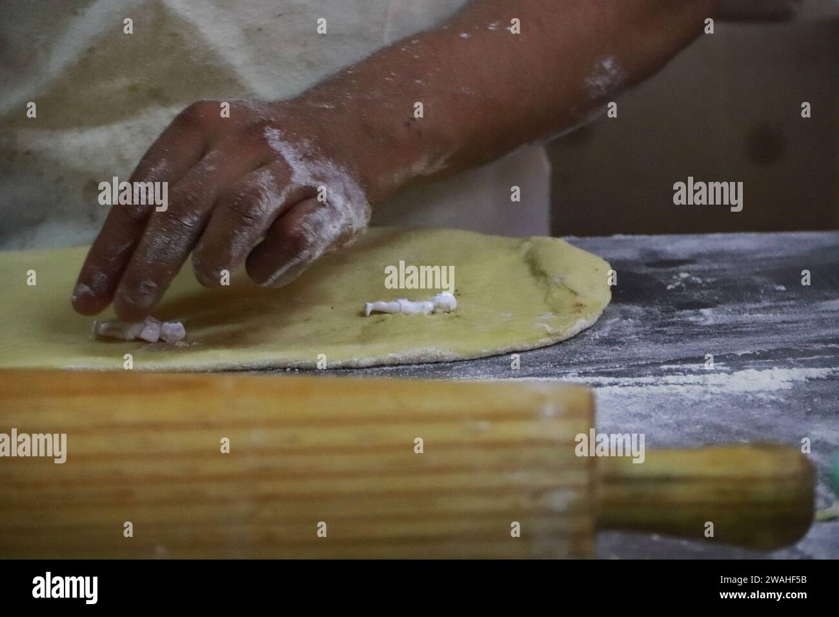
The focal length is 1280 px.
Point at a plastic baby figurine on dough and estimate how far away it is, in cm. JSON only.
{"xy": [414, 307], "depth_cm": 52.6}
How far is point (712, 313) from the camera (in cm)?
54.0
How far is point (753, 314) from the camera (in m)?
0.538
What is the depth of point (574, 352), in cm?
50.3
